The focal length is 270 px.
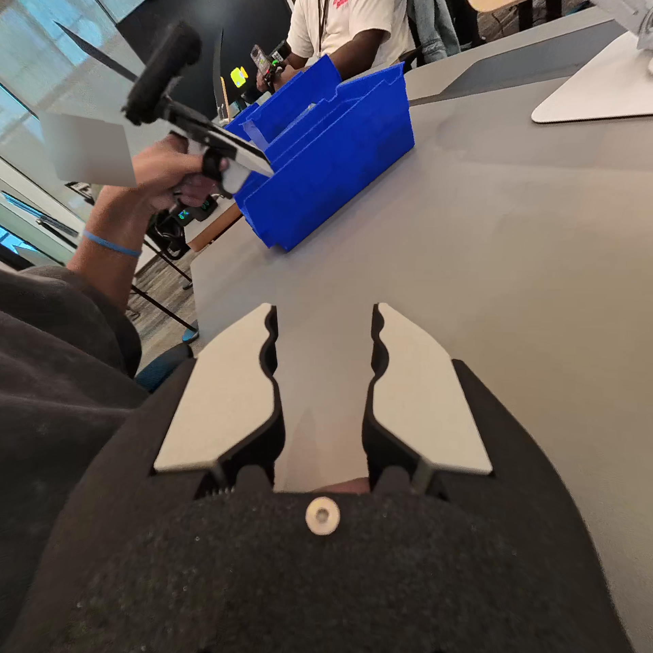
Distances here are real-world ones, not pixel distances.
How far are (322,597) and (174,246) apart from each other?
2446mm

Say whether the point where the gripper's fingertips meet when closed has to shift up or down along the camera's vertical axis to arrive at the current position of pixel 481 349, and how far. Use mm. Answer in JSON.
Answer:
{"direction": "down", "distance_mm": 26}

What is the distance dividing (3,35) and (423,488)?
5689 millimetres

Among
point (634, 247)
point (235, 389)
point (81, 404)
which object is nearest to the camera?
point (235, 389)

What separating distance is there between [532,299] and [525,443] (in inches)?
6.54

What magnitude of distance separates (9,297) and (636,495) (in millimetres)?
498

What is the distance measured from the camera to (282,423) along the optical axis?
7.6 centimetres

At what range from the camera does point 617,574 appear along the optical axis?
109mm

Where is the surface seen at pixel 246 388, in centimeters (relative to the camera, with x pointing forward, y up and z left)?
(8.0, -1.8, 2.3)

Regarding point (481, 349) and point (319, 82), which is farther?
point (319, 82)

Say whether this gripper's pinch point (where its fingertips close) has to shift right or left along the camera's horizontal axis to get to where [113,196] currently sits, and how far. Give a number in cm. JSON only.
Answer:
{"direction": "left", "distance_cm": 27.1}

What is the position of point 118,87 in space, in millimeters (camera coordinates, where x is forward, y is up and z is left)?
(3547, 3093, 2697)

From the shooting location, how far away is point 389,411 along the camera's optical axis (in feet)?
0.241

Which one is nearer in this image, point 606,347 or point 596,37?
point 606,347

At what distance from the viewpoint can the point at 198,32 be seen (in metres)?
2.764

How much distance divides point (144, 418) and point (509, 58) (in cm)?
67.9

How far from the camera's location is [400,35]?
1028 millimetres

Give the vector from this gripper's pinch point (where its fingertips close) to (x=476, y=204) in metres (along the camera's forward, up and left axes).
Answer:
(0.137, 0.115, -0.155)

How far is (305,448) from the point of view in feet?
0.710

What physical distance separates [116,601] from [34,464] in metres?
0.231

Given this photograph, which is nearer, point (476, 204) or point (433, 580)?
point (433, 580)

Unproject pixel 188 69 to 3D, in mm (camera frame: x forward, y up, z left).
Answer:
(2834, 2658, 1423)

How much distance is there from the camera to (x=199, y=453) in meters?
0.063

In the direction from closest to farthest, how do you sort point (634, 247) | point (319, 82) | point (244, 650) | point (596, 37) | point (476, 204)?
point (244, 650) < point (634, 247) < point (476, 204) < point (596, 37) < point (319, 82)

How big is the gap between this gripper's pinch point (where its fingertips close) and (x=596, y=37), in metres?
0.535

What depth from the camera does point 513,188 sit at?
26.7 cm

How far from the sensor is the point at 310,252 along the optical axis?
407 mm
